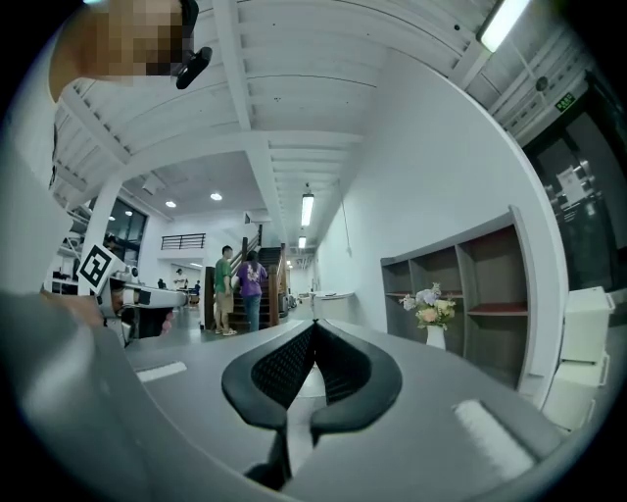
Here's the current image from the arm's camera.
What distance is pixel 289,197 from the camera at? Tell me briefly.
Roughly 2.86 m.
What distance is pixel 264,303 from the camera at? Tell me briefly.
Roughly 2.91 m.
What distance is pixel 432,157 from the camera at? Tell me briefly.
Roughly 0.61 m.
